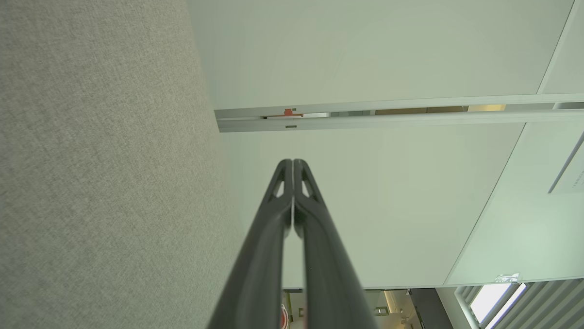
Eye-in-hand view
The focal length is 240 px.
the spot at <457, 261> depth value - 1.167 m.
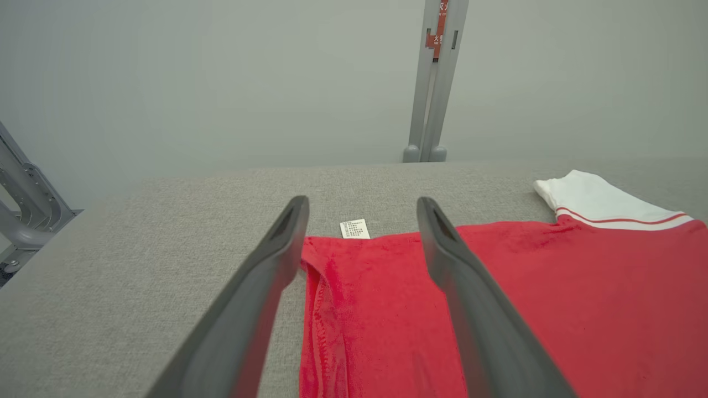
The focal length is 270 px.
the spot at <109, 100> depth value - 0.574 m.
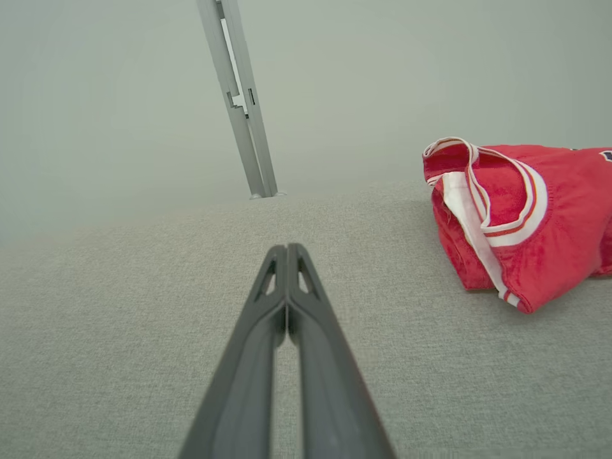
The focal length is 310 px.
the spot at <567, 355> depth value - 0.225 m.
